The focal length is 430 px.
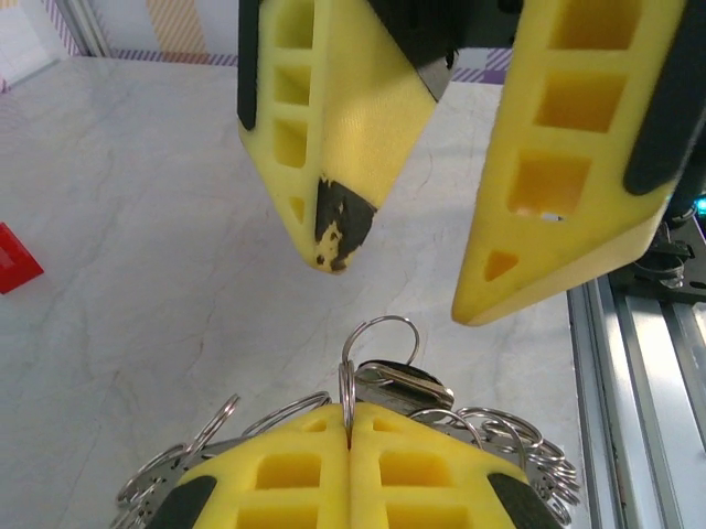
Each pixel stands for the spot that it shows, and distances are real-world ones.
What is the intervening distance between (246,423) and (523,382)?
0.544 feet

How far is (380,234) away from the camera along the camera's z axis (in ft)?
1.176

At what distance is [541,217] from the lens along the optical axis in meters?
0.068

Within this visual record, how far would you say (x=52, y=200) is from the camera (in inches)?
16.14

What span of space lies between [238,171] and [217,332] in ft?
0.646

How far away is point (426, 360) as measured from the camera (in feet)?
0.895

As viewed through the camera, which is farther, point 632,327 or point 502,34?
point 632,327

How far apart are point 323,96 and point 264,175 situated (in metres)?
0.023

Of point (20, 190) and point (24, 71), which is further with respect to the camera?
point (24, 71)

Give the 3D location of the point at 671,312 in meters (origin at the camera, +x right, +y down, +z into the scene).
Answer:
(0.220, 0.032, 0.291)

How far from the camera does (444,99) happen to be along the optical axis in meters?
0.524

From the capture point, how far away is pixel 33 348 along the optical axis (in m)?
0.291

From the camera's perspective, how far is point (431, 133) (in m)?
0.470

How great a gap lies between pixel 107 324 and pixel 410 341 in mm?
212

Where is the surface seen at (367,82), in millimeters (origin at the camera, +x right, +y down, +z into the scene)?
(5, -40, 95)

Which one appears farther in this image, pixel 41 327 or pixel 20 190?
pixel 20 190

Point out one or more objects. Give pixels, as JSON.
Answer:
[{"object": "black-headed key", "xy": [406, 379]}, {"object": "keyring", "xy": [381, 328]}]

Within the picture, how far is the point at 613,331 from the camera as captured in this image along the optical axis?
28.3 cm
